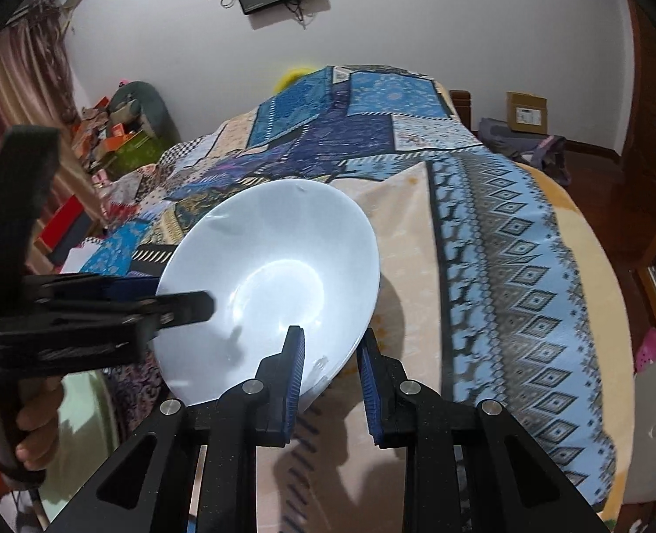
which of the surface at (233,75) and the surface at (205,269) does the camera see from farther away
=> The surface at (233,75).
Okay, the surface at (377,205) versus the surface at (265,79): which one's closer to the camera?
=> The surface at (377,205).
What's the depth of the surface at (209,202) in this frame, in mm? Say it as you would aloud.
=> Two hundred seventy-two millimetres.
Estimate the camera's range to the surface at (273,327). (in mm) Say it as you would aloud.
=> One hundred fifty-eight millimetres.
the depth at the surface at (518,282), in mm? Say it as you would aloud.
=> One hundred twenty-two millimetres.
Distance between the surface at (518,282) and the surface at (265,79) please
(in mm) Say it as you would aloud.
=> One thousand five hundred thirty-seven millimetres.
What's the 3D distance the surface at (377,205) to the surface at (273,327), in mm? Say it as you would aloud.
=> One hundred eighteen millimetres.
